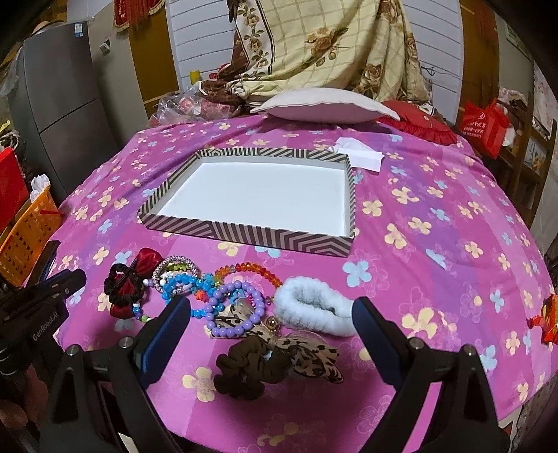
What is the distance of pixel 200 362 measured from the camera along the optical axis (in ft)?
0.597

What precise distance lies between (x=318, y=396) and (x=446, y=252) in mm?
268

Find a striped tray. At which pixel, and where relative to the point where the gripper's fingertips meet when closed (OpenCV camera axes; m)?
(244, 232), offset (-0.032, -0.044, 0.136)

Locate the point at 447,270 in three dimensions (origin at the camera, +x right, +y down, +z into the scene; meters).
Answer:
(0.245, 0.045, 0.215)

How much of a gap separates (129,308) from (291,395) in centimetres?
20.8

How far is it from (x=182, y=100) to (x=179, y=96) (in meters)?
0.033

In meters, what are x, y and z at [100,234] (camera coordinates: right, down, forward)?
(-0.344, -0.007, 0.336)

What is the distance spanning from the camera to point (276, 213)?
1.057 feet

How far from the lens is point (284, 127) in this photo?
1.952 feet

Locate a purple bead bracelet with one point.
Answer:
(234,308)

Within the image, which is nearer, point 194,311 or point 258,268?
point 194,311

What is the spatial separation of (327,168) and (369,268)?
24.0 centimetres

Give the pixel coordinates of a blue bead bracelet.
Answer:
(181, 282)

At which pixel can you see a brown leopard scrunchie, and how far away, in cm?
(272,362), 16.2 cm

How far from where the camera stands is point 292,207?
328mm

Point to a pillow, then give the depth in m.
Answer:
(324, 105), 0.489 m

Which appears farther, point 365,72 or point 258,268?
point 365,72

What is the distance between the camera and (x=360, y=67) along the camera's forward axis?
0.682 metres

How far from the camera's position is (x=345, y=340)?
0.187m

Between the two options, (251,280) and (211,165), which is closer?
(251,280)

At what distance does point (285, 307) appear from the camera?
0.173 meters

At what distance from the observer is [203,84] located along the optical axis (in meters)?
0.830

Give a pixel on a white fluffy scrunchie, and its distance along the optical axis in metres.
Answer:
[314, 308], 0.170 metres
